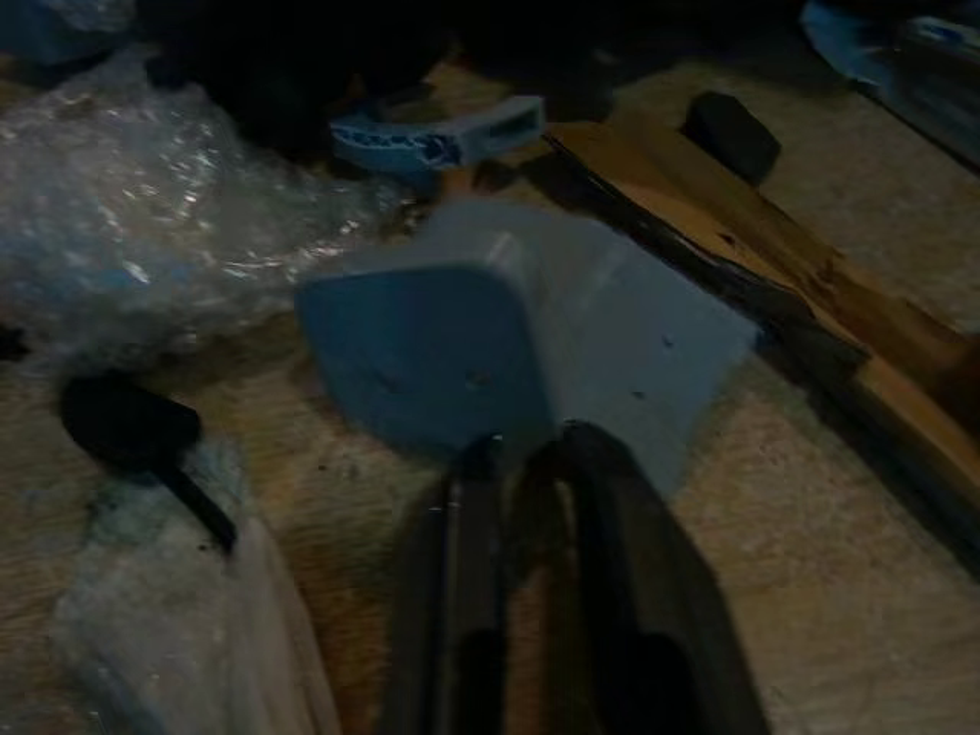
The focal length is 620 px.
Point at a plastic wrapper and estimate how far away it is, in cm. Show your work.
Pixel: (186, 639)
Edge pixels: (73, 676), (292, 580)
Apparent span = sqrt((292 - 73)**2 + (676 - 580)**2) = 239 px
Physical span ~ 4.2 cm
Distance = focal length * physical span / apparent span = 620 * 4.2 / 239 = 10.9 cm
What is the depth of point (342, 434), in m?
0.13
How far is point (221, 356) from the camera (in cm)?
14.9
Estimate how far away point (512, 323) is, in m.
0.10
